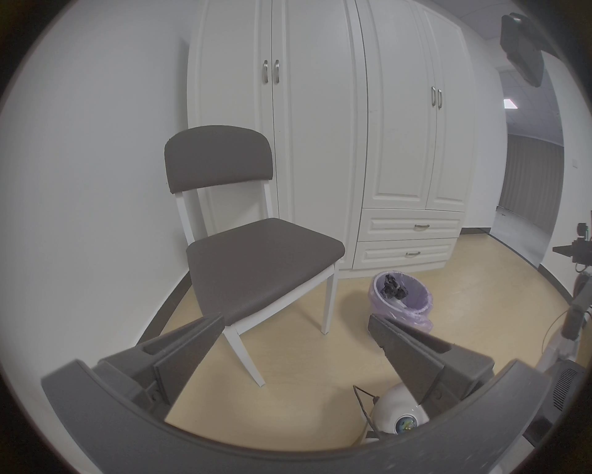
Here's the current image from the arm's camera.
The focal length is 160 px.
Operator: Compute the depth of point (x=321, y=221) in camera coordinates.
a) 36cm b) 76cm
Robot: b) 76cm
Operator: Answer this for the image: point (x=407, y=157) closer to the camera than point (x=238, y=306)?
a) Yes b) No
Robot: b) No
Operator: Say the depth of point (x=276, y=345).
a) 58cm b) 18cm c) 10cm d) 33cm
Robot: a) 58cm
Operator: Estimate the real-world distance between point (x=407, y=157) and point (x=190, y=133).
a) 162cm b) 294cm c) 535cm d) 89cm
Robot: d) 89cm
